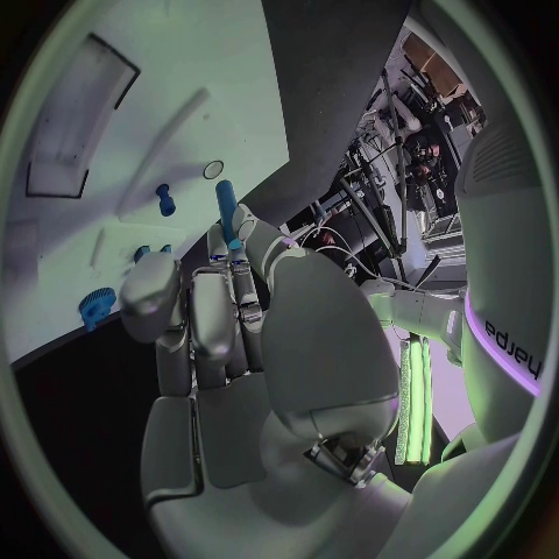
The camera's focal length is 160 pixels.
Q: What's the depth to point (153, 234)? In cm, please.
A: Depth: 14.8 centimeters.
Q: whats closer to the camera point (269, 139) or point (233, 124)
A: Pretty sure it's point (233, 124).
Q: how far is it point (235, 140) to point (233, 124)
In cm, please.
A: 1.8 centimeters or so.
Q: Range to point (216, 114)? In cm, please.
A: Its depth is about 8.8 centimeters.
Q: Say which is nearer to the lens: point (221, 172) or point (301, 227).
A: Point (221, 172) is closest.
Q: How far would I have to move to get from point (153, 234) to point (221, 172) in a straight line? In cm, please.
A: Looks like 9.9 centimeters.
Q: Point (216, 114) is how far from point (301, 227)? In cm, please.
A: My estimate is 153.9 centimeters.
